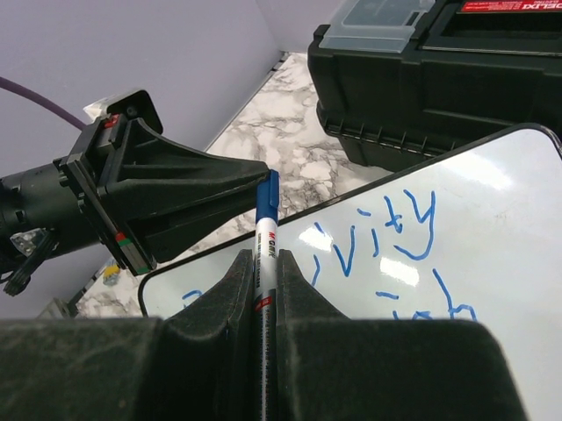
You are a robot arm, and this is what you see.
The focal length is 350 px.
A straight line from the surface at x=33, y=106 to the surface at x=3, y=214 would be 0.462m long.
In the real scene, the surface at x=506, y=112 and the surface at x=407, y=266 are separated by 0.165m, point to point.
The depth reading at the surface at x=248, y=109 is 0.747m.
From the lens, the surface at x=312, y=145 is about 0.614m away.
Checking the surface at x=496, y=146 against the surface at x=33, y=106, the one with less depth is the surface at x=496, y=146.
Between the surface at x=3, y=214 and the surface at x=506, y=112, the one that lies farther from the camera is the surface at x=506, y=112.
